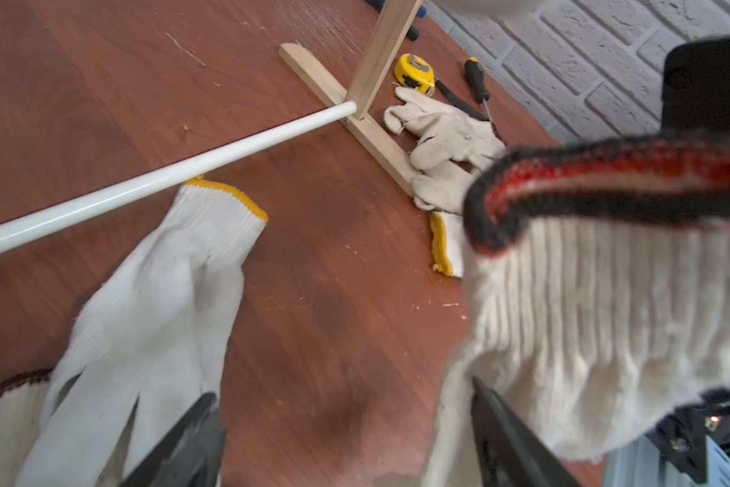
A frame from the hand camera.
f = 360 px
Q1. Sweeping a sheet leftward across the whole view, which ends up covered first: the white glove at pixel (157, 310) or the dark red cuff at pixel (10, 383)?
A) the dark red cuff
B) the white glove
A1. B

Q2. Pushing a blind up over this picture from the bottom, which disappears first: the white glove at pixel (157, 310) or the white rod at pixel (95, 201)?
A) the white rod
B) the white glove
A2. B

Q3. Suppose someone mistakenly exchanged the positions of the white glove at pixel (157, 310) and the dark red cuff at pixel (10, 383). Would the white glove at pixel (157, 310) end up on the right or left of the dark red cuff at pixel (10, 383) from this camera's view?
A) left
B) right
A3. A

